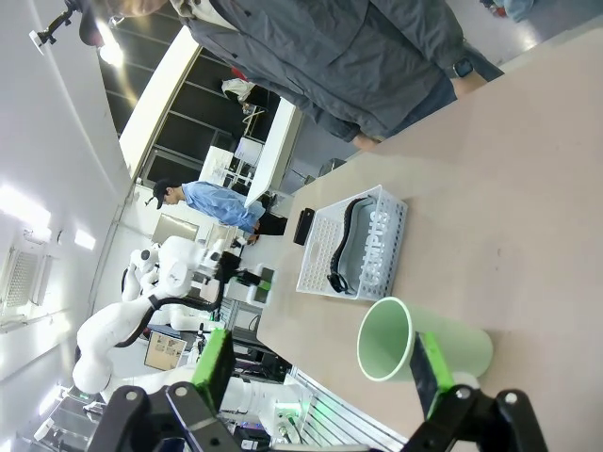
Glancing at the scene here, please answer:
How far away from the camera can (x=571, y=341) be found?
0.893ft

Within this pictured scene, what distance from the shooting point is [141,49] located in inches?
185.35

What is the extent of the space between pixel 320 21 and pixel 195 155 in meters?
5.397

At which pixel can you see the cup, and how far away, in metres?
(453, 341), 0.333 metres

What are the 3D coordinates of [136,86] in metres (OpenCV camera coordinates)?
(-2.603, -2.450, 4.817)

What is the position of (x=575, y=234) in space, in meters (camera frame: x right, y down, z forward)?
(0.319, -0.002, 0.301)

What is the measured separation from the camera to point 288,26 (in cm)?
58.2

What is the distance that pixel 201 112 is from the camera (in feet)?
18.048

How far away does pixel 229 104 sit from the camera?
18.310 feet

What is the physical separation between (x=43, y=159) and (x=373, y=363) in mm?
4241

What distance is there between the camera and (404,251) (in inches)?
26.02

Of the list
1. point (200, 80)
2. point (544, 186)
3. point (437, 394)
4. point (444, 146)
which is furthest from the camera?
point (200, 80)

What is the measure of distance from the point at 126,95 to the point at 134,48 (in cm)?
84.0

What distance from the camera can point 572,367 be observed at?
0.850ft

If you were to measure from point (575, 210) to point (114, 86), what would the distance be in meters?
5.977

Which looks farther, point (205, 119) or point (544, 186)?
point (205, 119)

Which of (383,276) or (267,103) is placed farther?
(267,103)

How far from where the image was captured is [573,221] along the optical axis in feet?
1.005
